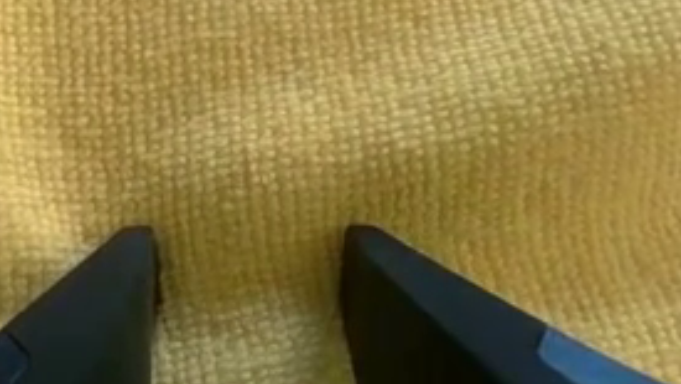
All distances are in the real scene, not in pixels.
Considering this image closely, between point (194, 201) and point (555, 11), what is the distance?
57 millimetres

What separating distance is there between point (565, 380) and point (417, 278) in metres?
0.023

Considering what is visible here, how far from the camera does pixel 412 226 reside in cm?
11.2

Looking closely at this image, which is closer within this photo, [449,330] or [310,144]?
[449,330]

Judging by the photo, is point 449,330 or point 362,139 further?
point 362,139

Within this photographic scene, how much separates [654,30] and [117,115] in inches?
2.91

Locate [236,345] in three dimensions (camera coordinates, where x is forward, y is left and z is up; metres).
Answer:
(0.106, 0.014, -0.020)

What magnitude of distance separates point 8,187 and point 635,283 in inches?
3.36

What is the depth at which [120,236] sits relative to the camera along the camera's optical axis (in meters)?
0.098

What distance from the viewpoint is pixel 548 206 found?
0.382 ft

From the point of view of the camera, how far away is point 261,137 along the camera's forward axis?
0.346 feet

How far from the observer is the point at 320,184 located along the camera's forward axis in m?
0.107

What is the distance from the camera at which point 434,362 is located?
0.081 metres

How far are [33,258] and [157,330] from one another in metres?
0.019

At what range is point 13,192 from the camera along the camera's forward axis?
9.8 cm

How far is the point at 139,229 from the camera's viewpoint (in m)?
0.102

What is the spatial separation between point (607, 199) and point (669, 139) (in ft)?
0.039

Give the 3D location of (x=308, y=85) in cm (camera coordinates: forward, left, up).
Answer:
(11.0, 0.5, 1.5)

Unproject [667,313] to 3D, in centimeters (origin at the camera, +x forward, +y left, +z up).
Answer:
(12.0, -4.3, -1.6)

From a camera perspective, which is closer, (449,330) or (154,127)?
(449,330)

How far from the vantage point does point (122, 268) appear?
8.8 cm
